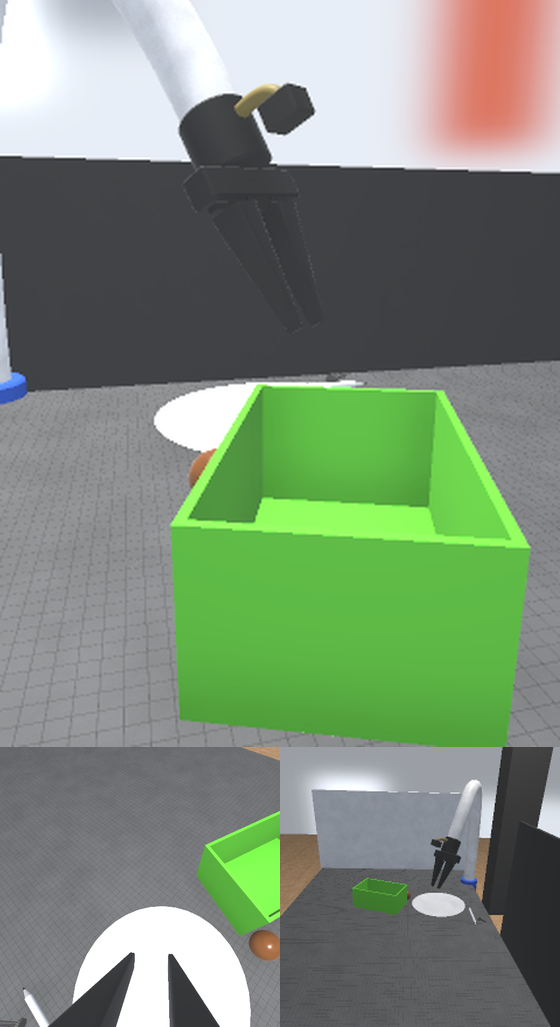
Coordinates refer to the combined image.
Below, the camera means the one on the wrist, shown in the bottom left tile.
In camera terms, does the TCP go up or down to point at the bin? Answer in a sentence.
The answer is up.
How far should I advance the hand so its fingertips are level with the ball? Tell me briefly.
Something like 0.064 m.
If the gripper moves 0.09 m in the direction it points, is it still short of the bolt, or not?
No
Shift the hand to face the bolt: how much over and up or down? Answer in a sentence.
The offset is 0.189 m to the left and 0.114 m down.
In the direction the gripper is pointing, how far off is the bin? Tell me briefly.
Close to 0.169 m.
